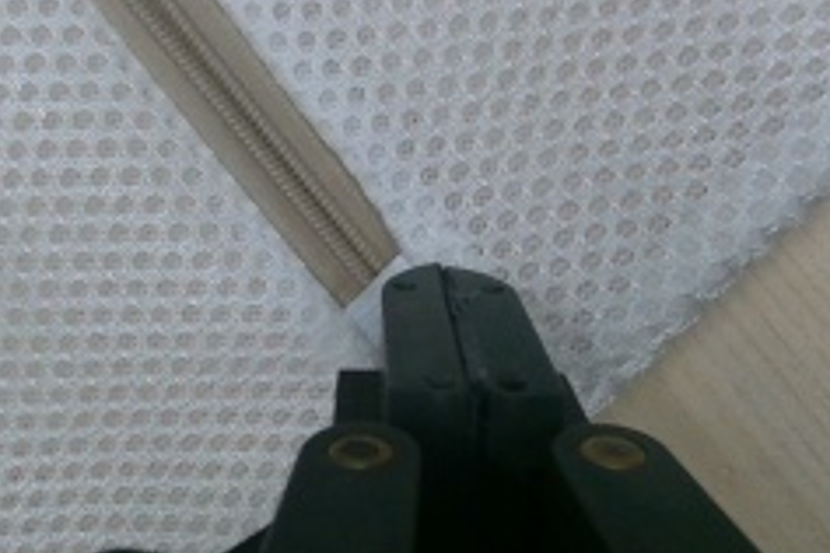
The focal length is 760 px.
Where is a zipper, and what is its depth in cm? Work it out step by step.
Pixel: (215, 61)
Opposite edges: (164, 92), (239, 33)
Size in the image = √((239 − 164)² + (92 − 33)²) = 95 px
True size ≈ 1.5 cm
Distance = focal length × true size ÷ size in the image = 760 × 1.5 ÷ 95 = 12.0 cm
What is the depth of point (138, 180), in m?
0.119
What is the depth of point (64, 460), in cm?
12.1
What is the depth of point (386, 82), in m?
0.112
